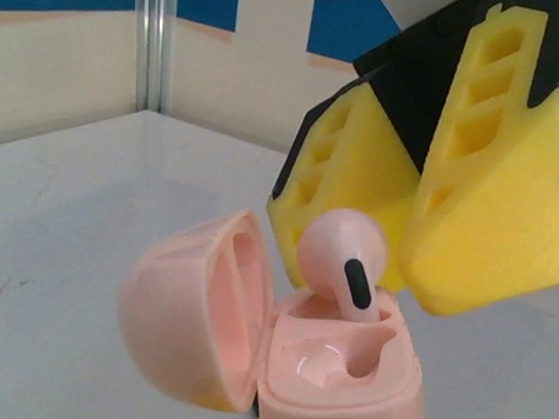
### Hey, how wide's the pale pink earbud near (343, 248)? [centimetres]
About 1.4 centimetres across.

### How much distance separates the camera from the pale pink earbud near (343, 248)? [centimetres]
8.1 centimetres, roughly.

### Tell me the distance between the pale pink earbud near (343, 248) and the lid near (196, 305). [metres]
0.026 metres

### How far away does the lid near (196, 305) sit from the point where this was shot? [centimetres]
It's roughly 6.2 centimetres from the lens.

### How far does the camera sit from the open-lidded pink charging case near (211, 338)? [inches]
Maybe 2.5 inches.

